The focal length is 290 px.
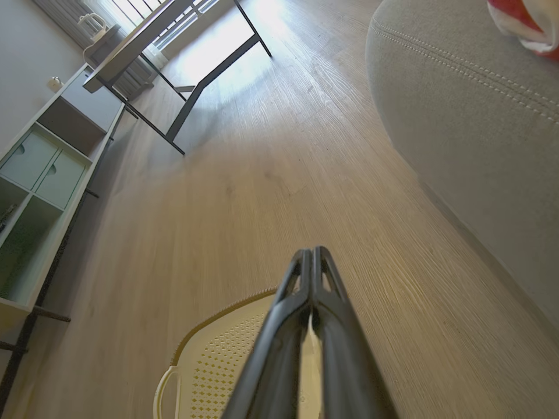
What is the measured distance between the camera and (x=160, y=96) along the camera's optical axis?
2.531 m

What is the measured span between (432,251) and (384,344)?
183 millimetres

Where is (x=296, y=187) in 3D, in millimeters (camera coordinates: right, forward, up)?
(50, 828, 62)

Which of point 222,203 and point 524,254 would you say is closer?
point 524,254

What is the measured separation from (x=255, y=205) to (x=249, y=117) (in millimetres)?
546

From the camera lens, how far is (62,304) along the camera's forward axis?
139.1cm

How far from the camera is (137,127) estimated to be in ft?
7.899

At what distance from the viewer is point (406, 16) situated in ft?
0.991

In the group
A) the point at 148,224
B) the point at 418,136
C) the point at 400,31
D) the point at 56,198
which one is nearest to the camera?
the point at 400,31

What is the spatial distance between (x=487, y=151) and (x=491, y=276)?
290 mm

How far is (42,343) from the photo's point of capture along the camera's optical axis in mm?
1298

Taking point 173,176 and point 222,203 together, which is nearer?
point 222,203

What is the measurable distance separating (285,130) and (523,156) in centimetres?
90.3

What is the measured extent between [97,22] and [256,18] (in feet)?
5.119

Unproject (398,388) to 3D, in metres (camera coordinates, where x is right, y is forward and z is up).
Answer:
(0.179, 0.418, -0.270)

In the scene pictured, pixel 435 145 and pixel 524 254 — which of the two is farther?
pixel 435 145

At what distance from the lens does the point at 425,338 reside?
0.430m

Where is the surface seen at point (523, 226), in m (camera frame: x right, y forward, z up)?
(0.212, 0.230, -0.015)

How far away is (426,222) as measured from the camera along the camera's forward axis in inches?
20.96

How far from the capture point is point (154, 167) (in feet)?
5.430

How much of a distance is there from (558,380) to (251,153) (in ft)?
3.256

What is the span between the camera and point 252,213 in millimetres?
892

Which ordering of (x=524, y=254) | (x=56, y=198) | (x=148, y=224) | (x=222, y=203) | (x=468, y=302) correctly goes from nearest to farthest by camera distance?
(x=524, y=254)
(x=468, y=302)
(x=222, y=203)
(x=148, y=224)
(x=56, y=198)
